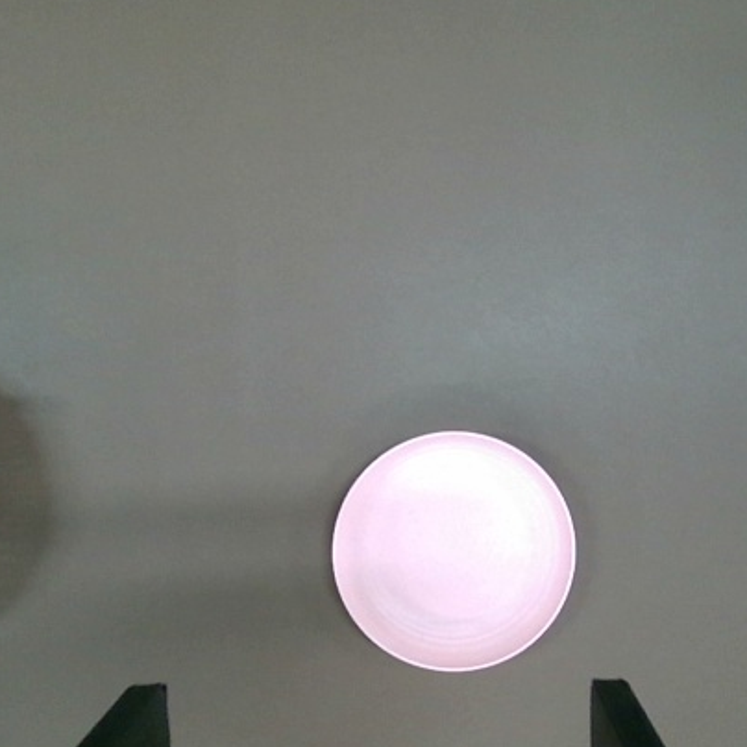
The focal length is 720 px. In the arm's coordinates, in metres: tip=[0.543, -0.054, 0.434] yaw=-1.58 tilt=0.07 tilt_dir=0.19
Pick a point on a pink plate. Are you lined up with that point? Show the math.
Pink plate: pixel (453, 551)
Going straight down, the gripper lands at: (418, 483)
Offset right in the image ≈ 0.029 m
Offset up in the image ≈ -0.058 m
Image right, in the arm's axes = (cos(yaw), sin(yaw)) = (cos(-1.58), sin(-1.58)) = (-0.009, -1.000)
Image up, in the arm's axes = (-sin(yaw), cos(yaw)) = (1.000, -0.009)
Move = offset right * image right + offset up * image up = 0.029 * (-0.009, -1.000) + (-0.058) * (1.000, -0.009) = (-0.058, -0.028) m
Goal = tip + move = (0.543, -0.054) + (-0.058, -0.028) = (0.485, -0.082) m
Distance to move = sqrt((-0.058)^2 + (-0.028)^2) = 0.064 m
Lined up (within 0.02 m)? 0.064 >= 0.02, so no
